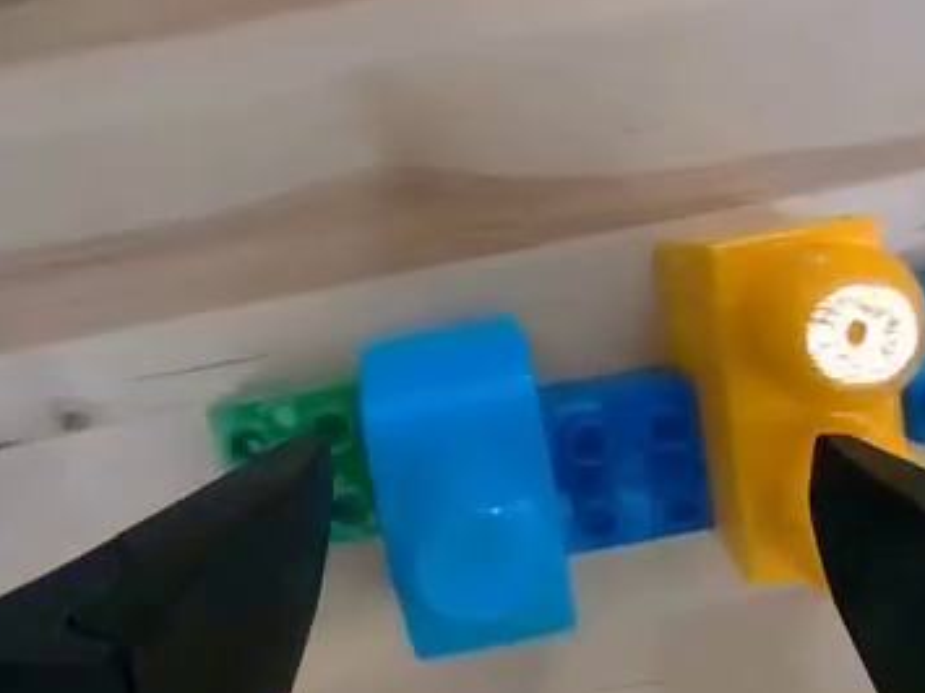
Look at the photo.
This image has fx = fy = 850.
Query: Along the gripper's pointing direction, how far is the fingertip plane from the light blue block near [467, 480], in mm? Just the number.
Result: 29
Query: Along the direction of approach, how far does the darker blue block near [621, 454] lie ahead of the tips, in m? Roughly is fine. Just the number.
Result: 0.06
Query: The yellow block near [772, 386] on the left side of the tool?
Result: No
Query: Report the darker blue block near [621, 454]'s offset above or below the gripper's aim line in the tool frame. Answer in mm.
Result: 27 down
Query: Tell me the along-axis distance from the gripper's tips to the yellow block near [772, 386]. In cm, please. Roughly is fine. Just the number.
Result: 4
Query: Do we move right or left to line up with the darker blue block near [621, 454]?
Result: right
